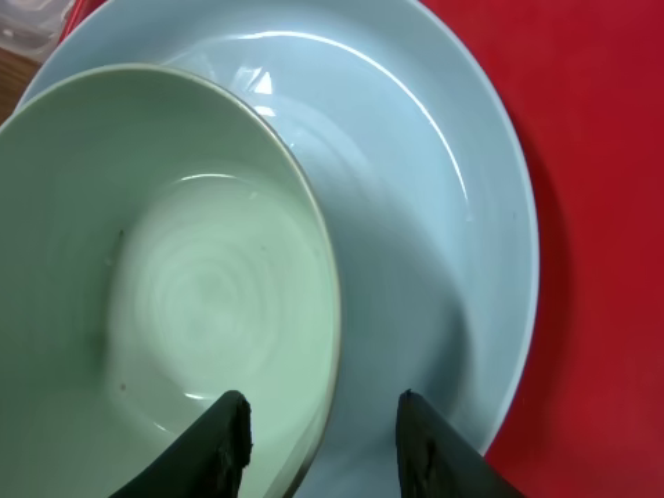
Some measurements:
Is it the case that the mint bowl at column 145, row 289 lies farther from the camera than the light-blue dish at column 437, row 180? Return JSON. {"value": true}
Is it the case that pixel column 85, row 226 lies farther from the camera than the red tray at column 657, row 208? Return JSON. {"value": true}
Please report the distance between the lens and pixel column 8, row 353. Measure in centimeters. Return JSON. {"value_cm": 13.3}
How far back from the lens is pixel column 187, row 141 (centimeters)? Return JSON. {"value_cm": 12.7}
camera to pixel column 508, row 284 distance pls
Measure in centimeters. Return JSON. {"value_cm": 10.9}
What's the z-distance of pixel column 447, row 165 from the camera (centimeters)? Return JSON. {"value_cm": 12.3}
